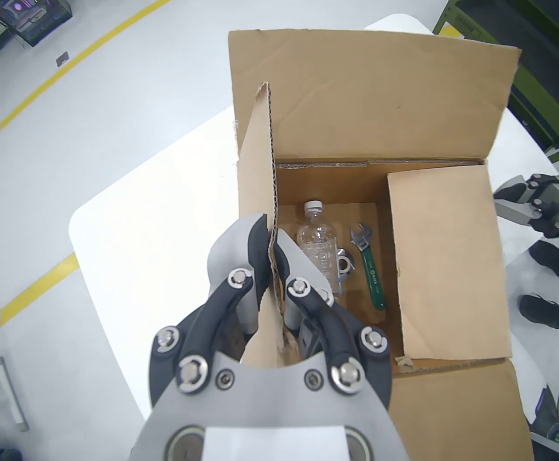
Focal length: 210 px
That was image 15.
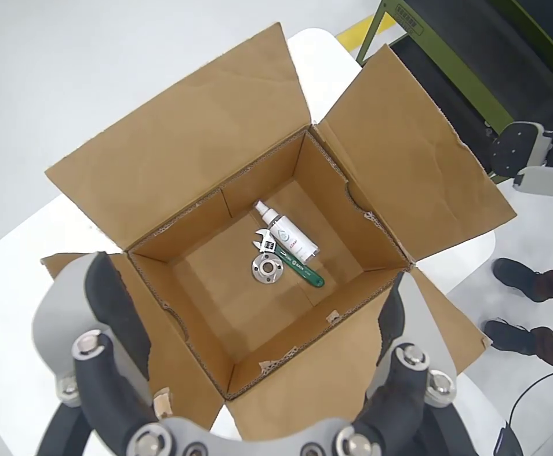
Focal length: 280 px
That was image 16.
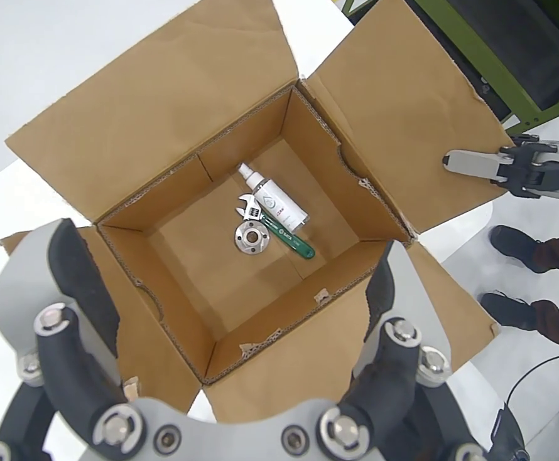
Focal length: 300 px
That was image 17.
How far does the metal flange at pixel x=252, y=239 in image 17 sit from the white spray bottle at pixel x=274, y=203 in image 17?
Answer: Looks like 7.5 cm.
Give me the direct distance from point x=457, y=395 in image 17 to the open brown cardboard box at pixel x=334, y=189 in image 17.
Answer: My estimate is 72.4 cm.
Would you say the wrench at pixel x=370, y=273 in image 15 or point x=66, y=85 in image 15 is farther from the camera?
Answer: That would be point x=66, y=85 in image 15.
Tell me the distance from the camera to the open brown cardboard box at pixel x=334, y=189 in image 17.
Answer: 49.9 cm.
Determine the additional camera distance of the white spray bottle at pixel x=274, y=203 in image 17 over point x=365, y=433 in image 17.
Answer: 43.2 cm, approximately.
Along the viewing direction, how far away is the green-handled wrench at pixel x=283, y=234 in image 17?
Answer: 51.0 cm from the camera.
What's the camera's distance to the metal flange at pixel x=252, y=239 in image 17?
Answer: It's roughly 51.6 cm from the lens.
